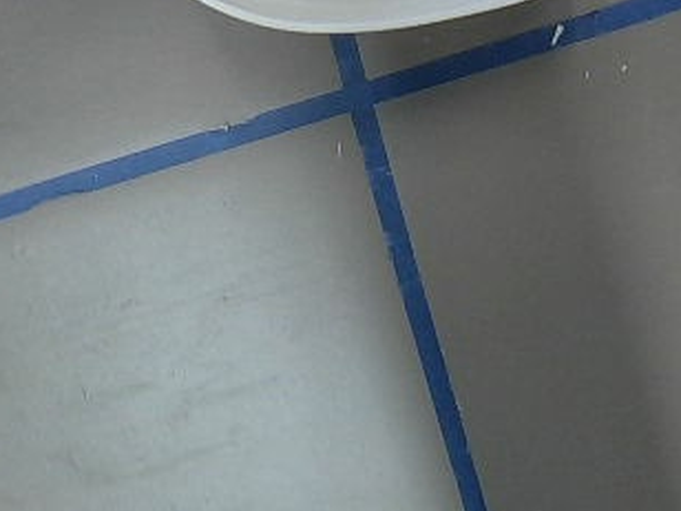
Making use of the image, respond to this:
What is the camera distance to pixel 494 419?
44.3 cm

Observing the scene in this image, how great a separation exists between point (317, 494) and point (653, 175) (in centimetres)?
19.5

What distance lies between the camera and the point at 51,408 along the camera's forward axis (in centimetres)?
43.9

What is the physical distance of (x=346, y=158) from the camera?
16.47 inches

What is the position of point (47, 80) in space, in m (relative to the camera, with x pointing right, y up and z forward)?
(-0.115, 0.068, 0.409)

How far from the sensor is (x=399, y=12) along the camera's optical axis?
38.9 cm

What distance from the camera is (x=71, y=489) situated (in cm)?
44.9

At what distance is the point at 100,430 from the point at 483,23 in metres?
0.231

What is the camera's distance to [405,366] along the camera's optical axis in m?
0.439

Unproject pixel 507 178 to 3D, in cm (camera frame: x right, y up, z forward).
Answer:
(6.6, 3.0, 41.3)

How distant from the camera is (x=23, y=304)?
0.427 metres

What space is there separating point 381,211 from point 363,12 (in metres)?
0.079

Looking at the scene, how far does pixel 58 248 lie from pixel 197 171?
66mm

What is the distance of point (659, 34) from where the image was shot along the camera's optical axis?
1.321 ft

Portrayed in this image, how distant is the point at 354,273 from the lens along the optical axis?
0.428 meters

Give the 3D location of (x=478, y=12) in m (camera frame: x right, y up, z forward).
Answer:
(0.051, 0.090, 0.395)

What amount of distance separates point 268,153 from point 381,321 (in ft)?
0.276

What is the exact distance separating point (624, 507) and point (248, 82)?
9.62 inches
